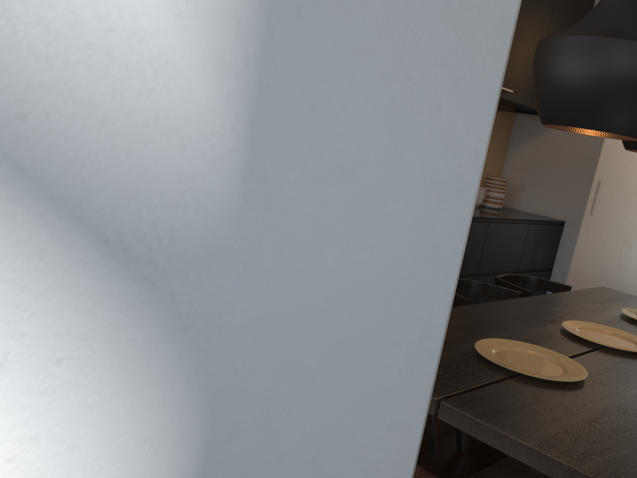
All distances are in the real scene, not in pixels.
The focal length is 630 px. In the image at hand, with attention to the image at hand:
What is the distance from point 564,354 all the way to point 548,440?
0.79 m

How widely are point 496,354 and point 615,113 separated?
812mm

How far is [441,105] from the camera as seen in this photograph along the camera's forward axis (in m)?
0.25

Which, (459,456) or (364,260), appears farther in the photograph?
(459,456)

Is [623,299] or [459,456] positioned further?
[623,299]

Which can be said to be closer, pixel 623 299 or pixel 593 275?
pixel 623 299

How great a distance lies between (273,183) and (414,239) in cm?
8

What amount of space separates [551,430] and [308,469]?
1.42 metres

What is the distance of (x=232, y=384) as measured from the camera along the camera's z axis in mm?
208

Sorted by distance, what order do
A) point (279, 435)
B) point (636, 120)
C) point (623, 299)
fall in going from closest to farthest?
point (279, 435), point (636, 120), point (623, 299)

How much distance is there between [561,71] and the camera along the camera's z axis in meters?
1.72

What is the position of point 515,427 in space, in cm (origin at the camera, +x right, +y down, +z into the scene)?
(47, 45, 148)

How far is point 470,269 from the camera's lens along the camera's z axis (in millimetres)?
4505

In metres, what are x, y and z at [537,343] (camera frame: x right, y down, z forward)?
(0.79, 0.38, 2.24)

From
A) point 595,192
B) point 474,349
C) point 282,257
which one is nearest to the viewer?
point 282,257

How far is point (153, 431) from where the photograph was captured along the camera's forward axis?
19 centimetres

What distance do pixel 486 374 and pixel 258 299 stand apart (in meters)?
1.73

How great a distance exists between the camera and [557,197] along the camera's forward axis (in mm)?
5467

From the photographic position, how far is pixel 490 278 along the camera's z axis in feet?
15.6

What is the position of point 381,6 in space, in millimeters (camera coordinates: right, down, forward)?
(21, -77, 215)

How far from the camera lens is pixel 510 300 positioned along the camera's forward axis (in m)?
2.87

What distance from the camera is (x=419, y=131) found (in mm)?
245

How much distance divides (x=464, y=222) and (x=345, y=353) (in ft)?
0.28
